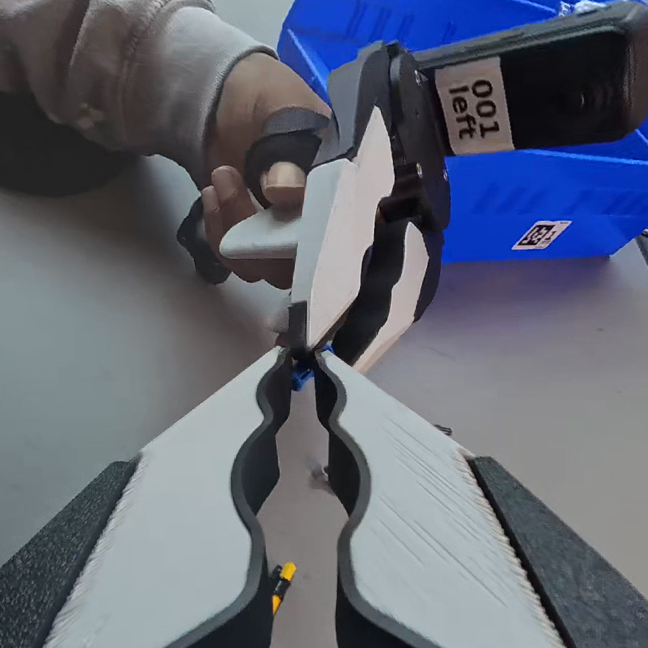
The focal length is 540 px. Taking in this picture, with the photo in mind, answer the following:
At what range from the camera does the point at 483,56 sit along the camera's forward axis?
23.8 cm

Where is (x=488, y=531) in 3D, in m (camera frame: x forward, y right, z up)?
(0.079, 0.025, -0.032)

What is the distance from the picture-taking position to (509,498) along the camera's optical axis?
0.085 m

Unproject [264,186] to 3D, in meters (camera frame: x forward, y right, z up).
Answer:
(0.205, -0.022, 0.047)

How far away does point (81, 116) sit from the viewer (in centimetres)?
30.5

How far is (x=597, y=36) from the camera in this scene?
212 mm

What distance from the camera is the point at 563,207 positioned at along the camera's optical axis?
1.335 feet

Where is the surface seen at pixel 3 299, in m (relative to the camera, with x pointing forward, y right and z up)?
(0.257, -0.153, 0.009)

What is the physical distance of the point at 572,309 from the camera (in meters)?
0.442

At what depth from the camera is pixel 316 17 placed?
1.480ft

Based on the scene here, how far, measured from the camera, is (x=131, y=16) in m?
0.276

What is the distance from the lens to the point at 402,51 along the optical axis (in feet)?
0.777
